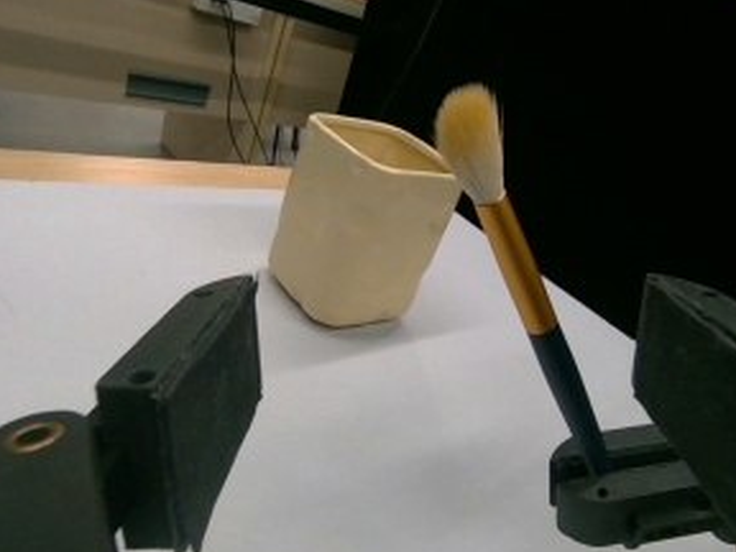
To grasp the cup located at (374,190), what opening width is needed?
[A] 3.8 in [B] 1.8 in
A
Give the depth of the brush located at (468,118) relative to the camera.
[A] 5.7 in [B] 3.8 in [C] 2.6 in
B
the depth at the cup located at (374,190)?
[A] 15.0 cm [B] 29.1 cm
B
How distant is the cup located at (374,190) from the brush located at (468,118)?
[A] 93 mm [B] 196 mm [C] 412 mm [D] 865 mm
B
